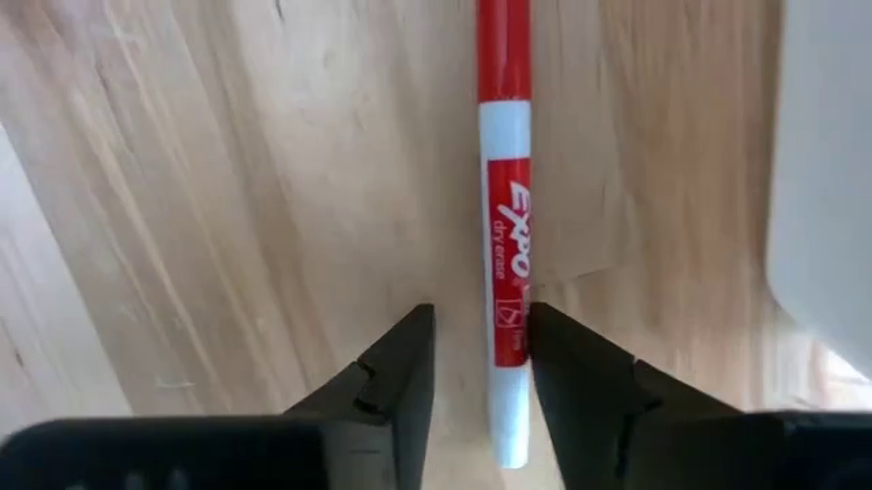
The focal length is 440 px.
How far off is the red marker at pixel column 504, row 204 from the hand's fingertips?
3.3 cm.

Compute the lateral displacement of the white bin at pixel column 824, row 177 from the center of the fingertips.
Right 6.5 cm.

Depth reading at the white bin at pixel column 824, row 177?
8.7 cm.

